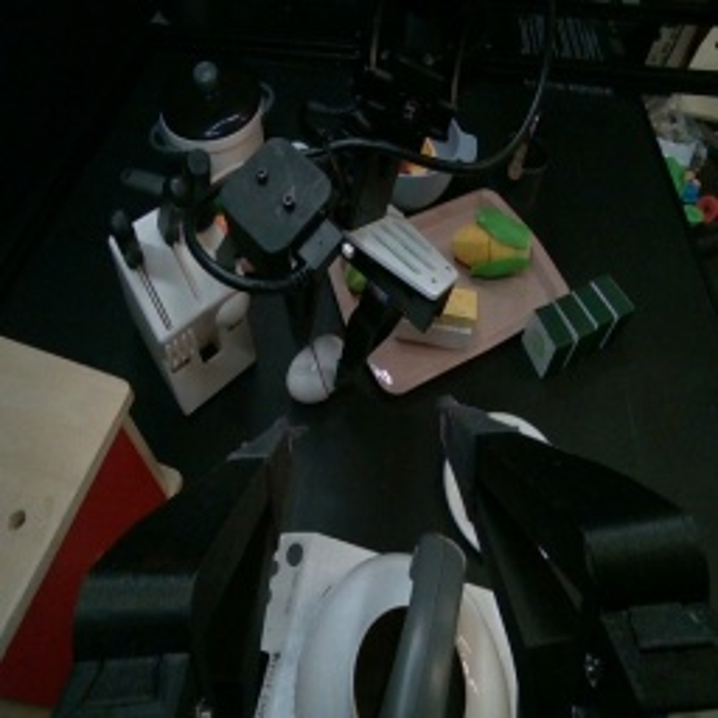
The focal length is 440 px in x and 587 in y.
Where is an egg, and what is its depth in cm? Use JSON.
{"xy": [315, 371], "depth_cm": 36.6}
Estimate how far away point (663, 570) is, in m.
0.07
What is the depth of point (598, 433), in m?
0.39
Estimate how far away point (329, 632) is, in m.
0.22
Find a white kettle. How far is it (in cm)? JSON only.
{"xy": [380, 640], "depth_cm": 19.9}
